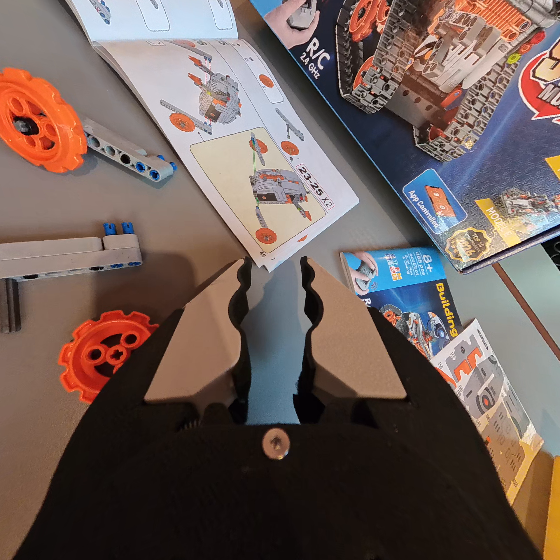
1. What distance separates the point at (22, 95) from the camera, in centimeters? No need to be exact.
about 10 centimeters
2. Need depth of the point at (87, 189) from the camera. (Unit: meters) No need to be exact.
about 0.13 meters
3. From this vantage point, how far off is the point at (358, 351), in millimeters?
about 76 millimeters
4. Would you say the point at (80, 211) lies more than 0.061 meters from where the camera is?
yes
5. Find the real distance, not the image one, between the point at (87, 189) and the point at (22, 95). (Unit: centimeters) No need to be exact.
about 4 centimeters
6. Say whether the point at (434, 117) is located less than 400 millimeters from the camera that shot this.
yes
